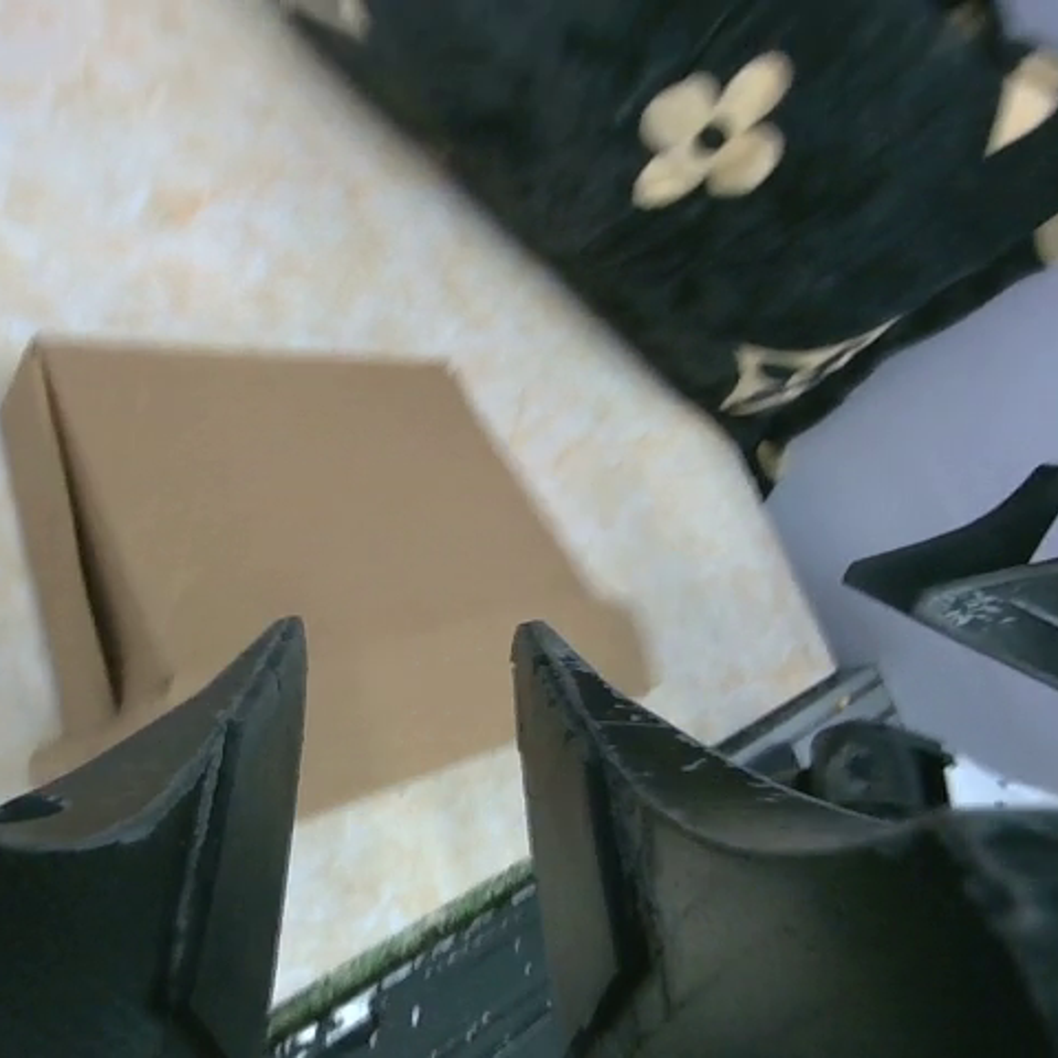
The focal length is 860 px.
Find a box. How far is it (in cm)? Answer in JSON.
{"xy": [210, 494], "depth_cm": 37.3}
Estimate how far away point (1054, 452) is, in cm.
72.3
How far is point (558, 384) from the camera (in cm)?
71.7
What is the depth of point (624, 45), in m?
0.583
